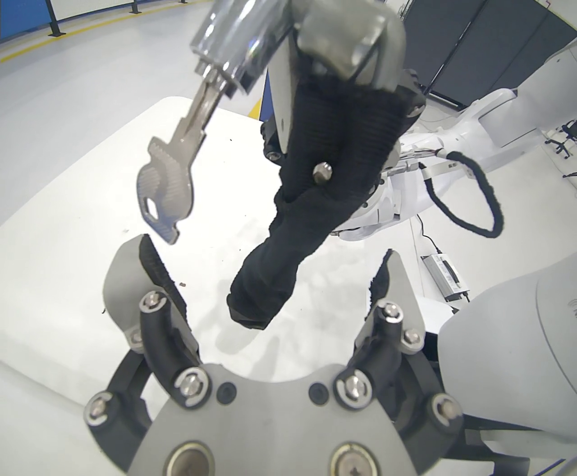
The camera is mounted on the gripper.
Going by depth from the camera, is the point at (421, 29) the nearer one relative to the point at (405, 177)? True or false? False.
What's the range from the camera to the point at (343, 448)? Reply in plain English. The image puts the point at (343, 448) at a depth of 4.8 cm.
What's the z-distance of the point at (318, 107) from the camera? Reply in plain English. From the lens, the point at (318, 107) is about 6.3 cm away.
